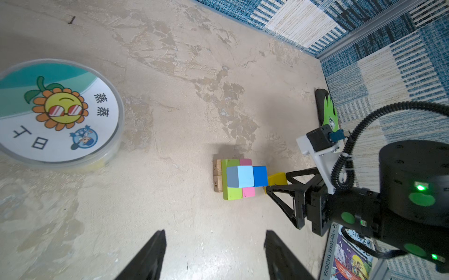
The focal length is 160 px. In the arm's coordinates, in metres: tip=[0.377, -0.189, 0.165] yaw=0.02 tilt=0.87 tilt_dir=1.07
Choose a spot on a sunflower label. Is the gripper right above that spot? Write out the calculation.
Sunflower label: at (57, 111)
Going straight down, the gripper lands at: (159, 199)
Offset right in the picture ≈ -0.099 m
Offset up in the picture ≈ 0.073 m
Picture right, in the arm's axes = (cos(yaw), sin(yaw)) = (cos(0.02), sin(0.02)) = (1.000, 0.020)
Picture up, in the arm's axes = (-sin(yaw), cos(yaw)) = (-0.020, 1.000)
Move = offset right * picture right + offset up * picture up = -0.099 * (1.000, 0.020) + 0.073 * (-0.020, 1.000) = (-0.100, 0.071) m
New position = tip + move = (0.377, -0.189) + (-0.100, 0.071) = (0.277, -0.118) m
Length of the move = sqrt((-0.100)^2 + 0.071^2) = 0.123 m
Lined up (within 0.02 m)? 0.123 >= 0.02, so no
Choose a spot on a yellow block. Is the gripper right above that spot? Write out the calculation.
Yellow block: at (276, 179)
Going straight down, the gripper lands at: (159, 199)
Offset right in the picture ≈ 0.237 m
Offset up in the picture ≈ 0.024 m
Picture right, in the arm's axes = (cos(yaw), sin(yaw)) = (cos(0.02), sin(0.02)) = (1.000, 0.020)
Picture up, in the arm's axes = (-sin(yaw), cos(yaw)) = (-0.020, 1.000)
Move = offset right * picture right + offset up * picture up = 0.237 * (1.000, 0.020) + 0.024 * (-0.020, 1.000) = (0.237, 0.029) m
New position = tip + move = (0.377, -0.189) + (0.237, 0.029) = (0.614, -0.160) m
Length of the move = sqrt(0.237^2 + 0.029^2) = 0.239 m
Lined up (within 0.02 m)? 0.239 >= 0.02, so no
